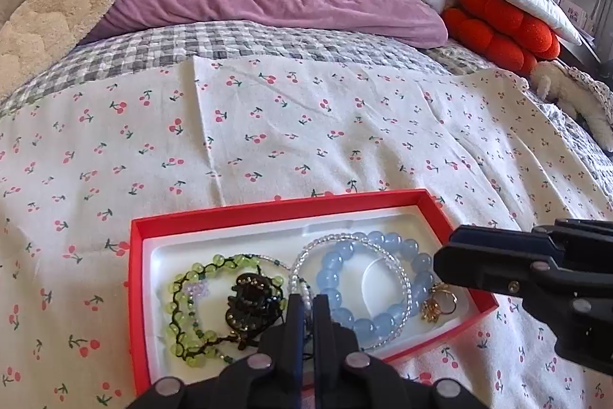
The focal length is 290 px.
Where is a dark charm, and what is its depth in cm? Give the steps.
Pixel: (248, 296)
Opposite edges: (230, 328), (273, 281)
Size in pixels = sqrt((273 - 230)^2 + (328 - 281)^2) = 64 px
Real size ≈ 2.7 cm
Depth = focal length * real size / size in pixels = 290 * 2.7 / 64 = 12.2 cm
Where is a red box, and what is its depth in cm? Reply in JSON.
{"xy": [272, 209], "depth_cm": 15.1}
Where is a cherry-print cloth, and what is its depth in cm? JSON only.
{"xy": [320, 130], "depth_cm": 27.4}
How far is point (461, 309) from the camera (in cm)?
14.7
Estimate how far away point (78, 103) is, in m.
0.202
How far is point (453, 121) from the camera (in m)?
0.340
